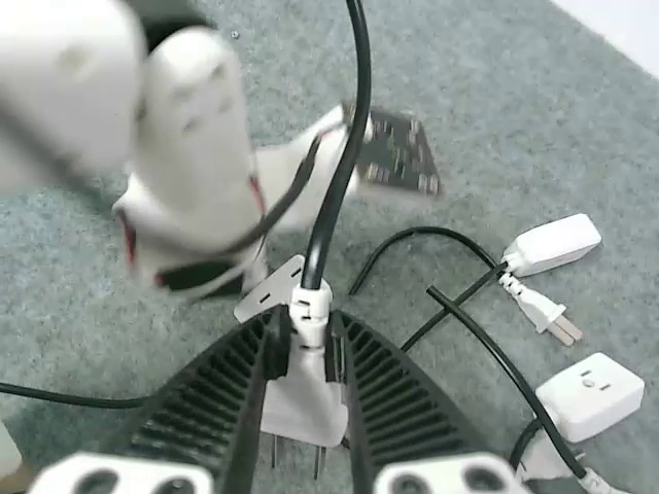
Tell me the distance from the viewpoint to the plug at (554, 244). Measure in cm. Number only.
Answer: 27.8
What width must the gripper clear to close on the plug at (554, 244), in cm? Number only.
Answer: 2.9
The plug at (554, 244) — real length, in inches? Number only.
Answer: 2.2
